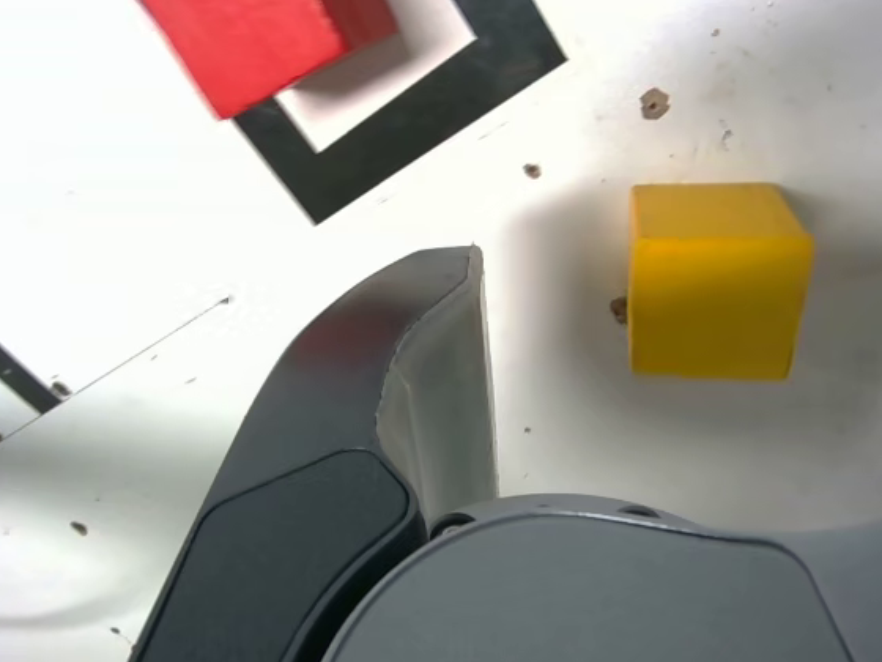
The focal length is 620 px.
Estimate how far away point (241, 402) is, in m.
0.26
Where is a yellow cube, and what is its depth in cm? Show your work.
Pixel: (720, 252)
Edges: (629, 278), (807, 282)
Apparent size = √((807 − 629)² + (282 − 278)²) = 178 px
Real size ≈ 3.8 cm
Depth = focal length × real size / apparent size = 620 × 3.8 / 178 = 13.2 cm
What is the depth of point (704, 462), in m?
0.23
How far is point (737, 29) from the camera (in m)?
0.15
